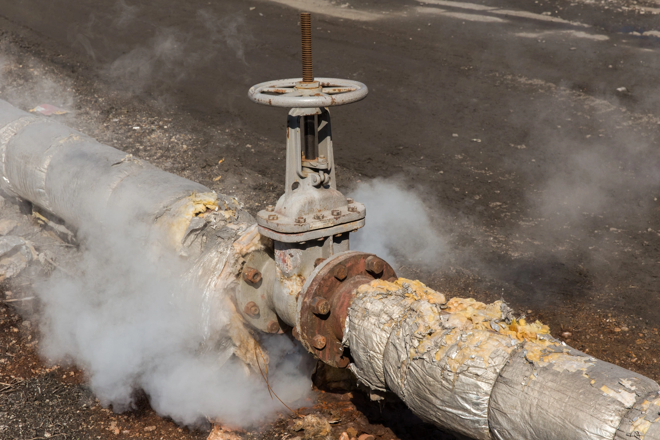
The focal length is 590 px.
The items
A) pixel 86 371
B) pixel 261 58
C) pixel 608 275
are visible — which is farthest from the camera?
pixel 261 58

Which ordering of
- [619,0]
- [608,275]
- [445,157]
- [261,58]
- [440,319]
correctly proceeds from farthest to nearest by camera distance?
[619,0]
[261,58]
[445,157]
[608,275]
[440,319]

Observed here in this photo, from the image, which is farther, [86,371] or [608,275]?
[608,275]

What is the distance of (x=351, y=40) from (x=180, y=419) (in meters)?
7.11

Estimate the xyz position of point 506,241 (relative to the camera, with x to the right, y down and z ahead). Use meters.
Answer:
(1.45, 0.18, 4.82)

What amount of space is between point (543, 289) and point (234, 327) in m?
2.35

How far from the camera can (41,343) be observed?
12.8 ft

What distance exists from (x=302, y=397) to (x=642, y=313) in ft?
7.72

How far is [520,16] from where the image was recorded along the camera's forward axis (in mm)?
9843

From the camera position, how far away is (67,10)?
10427mm

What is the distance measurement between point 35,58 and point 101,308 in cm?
642

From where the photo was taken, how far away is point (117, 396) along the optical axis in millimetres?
3495

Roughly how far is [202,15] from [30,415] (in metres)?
8.01

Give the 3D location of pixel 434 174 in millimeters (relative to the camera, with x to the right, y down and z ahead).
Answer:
(1029, -449, 5795)

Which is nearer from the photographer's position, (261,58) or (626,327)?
(626,327)

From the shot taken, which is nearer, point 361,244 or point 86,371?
point 86,371

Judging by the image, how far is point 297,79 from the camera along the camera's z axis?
3.00 meters

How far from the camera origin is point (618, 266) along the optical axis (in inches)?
176

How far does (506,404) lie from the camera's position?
6.50ft

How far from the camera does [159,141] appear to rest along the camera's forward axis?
21.5 ft

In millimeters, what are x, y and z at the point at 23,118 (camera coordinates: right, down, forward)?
(-2423, -801, 4643)

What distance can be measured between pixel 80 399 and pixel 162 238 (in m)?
1.09

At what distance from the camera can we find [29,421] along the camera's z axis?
128 inches
